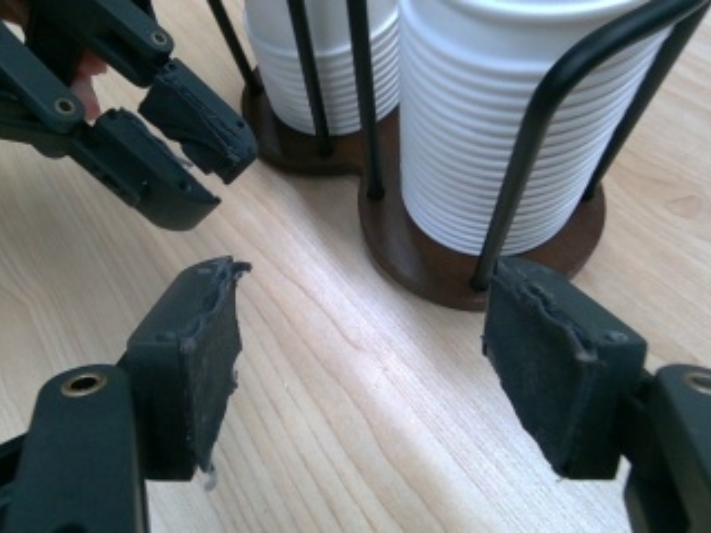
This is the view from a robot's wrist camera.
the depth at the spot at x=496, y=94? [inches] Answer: 5.3
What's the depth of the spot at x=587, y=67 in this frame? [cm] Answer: 10.3
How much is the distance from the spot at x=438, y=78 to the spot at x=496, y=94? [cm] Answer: 1.9
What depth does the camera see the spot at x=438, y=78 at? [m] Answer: 0.144
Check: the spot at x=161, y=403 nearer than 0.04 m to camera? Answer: nope
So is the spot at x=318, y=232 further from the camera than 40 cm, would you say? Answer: nope
